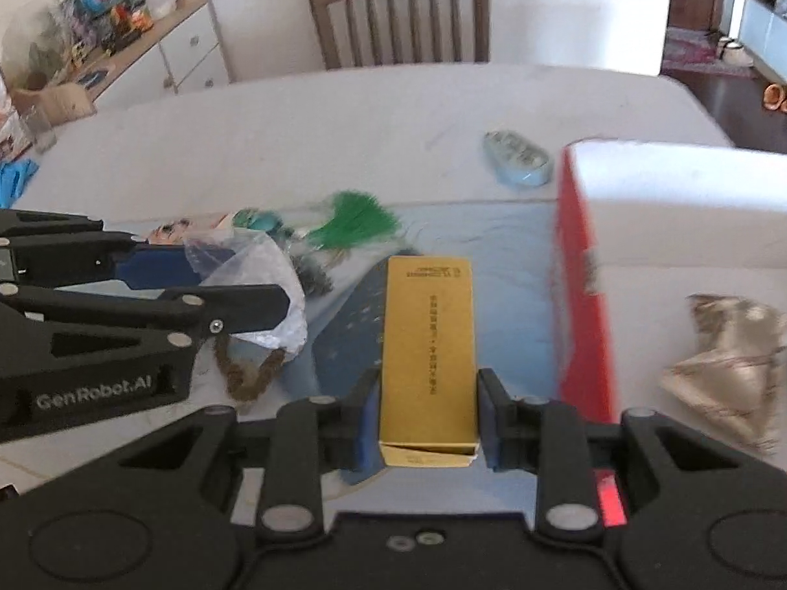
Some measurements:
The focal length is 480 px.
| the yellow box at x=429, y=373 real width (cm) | 2.7 |
